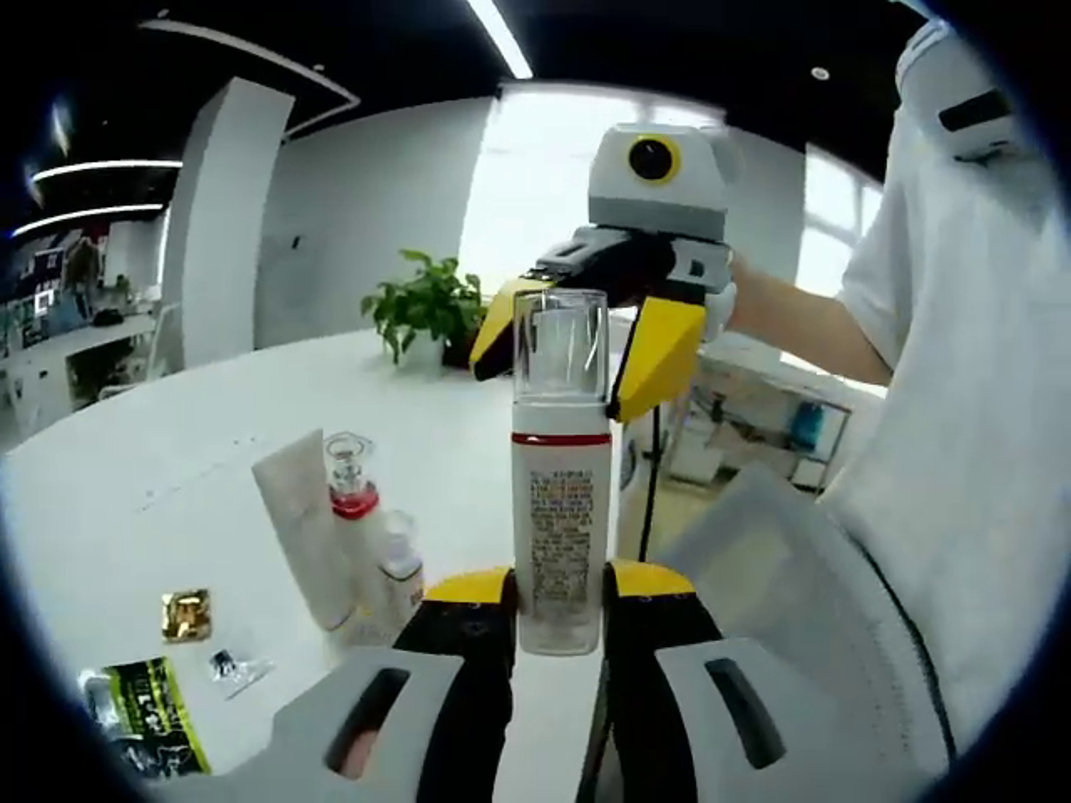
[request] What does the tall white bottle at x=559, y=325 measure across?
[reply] Something like 0.025 m.
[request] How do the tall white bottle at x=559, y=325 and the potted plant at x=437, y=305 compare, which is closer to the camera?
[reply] Looks like the tall white bottle.
